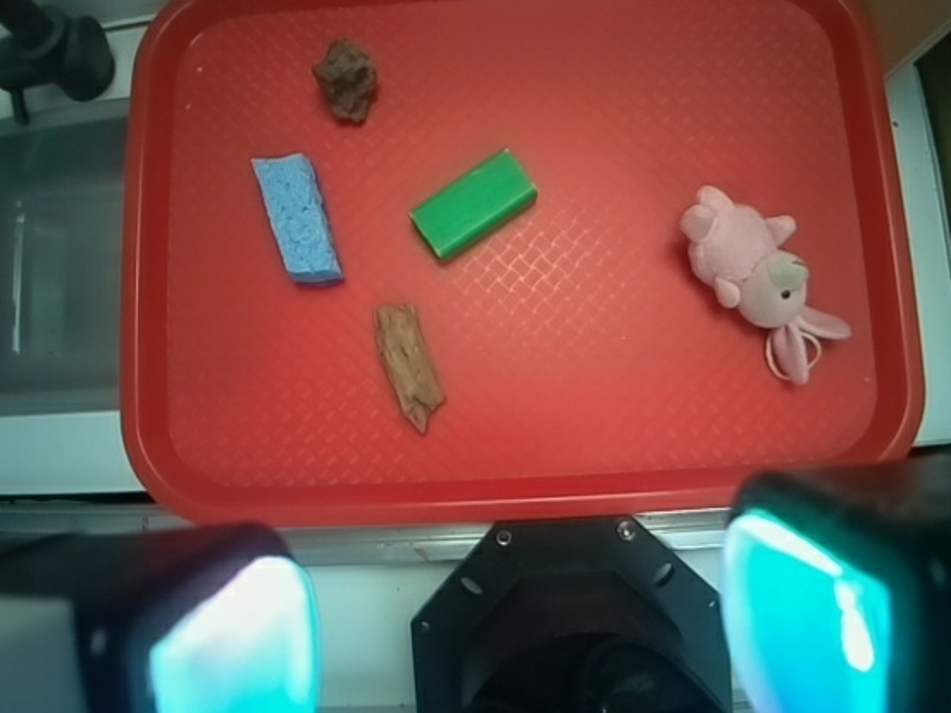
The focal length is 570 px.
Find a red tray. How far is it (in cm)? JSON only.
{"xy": [517, 495], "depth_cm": 28.3}
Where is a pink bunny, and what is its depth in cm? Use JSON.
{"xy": [753, 262], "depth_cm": 28.0}
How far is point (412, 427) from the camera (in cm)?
29.6
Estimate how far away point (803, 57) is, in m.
0.318
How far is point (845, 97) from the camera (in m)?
0.314
